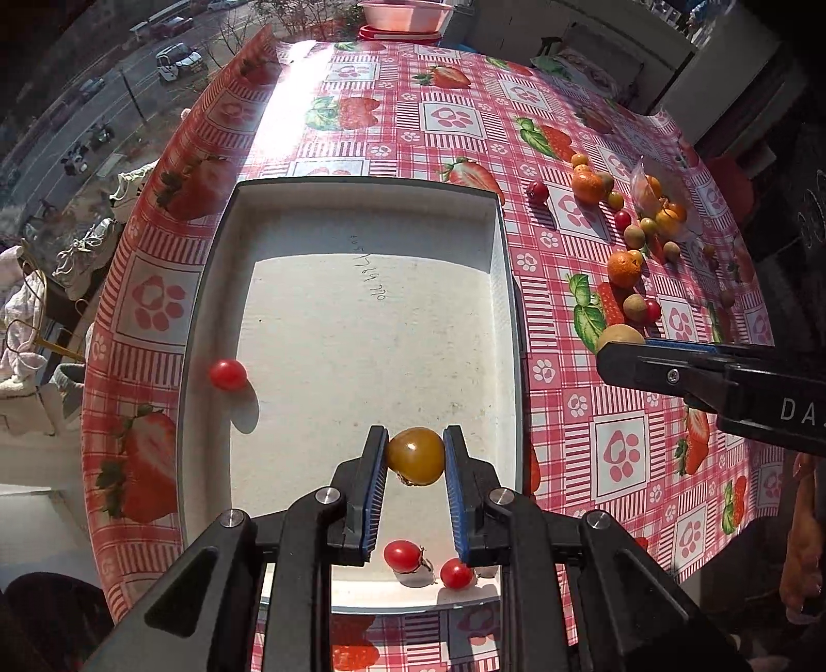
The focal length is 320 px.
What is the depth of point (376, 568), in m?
0.176
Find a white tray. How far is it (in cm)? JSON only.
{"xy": [402, 337], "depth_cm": 21.5}
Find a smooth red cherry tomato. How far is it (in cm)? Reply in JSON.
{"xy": [227, 374], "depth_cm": 17.6}
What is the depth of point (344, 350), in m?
0.207
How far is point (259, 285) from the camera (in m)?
0.210
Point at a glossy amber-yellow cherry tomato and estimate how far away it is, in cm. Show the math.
Pixel: (414, 453)
Endpoints: (415, 427), (415, 485)
Apparent span = 485 - 427 = 58 px
Actual span ≈ 2.1 cm
Depth = focal length × actual span / apparent span = 320 × 2.1 / 58 = 11.6 cm
